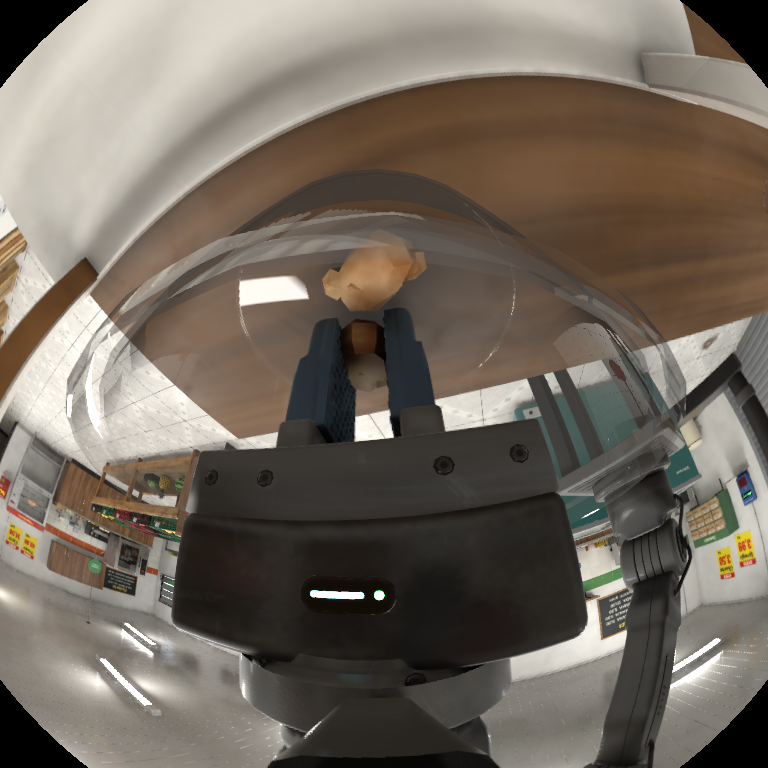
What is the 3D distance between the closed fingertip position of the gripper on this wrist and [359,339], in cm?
2.0

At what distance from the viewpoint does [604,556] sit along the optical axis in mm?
2490

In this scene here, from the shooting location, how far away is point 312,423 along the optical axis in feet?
0.269

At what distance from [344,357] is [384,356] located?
0.016m

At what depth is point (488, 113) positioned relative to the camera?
6.2 cm

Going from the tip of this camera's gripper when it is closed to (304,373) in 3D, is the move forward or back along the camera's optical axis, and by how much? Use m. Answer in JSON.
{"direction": "back", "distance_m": 0.034}

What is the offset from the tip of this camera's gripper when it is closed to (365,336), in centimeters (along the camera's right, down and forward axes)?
(0.0, -0.1, -1.9)

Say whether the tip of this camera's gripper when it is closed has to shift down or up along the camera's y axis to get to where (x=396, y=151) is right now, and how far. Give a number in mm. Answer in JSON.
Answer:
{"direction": "up", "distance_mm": 60}

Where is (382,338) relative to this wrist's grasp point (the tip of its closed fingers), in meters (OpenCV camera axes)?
(0.006, -0.001, -0.017)

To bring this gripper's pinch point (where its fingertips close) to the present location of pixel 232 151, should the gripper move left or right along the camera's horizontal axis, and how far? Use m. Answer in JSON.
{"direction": "left", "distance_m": 0.039}

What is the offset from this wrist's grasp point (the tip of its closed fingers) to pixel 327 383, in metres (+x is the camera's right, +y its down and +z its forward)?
(-0.011, 0.017, -0.037)

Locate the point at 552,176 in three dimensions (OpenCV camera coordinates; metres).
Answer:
(0.063, -0.077, 0.076)

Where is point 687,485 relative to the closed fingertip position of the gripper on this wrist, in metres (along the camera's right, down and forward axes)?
(1.743, 0.597, 0.812)

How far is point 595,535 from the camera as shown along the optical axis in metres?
2.311

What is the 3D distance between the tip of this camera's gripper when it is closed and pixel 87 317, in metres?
1.980

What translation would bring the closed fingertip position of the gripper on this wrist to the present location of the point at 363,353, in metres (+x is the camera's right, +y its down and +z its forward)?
(-0.001, 0.005, -0.019)

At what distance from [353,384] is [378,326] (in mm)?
29

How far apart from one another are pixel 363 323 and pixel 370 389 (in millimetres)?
32

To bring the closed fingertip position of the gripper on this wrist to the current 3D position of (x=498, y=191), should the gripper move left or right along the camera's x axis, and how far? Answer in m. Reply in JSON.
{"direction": "right", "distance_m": 0.048}

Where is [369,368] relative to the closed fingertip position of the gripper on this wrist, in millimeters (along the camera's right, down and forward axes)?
(1, 11, -13)
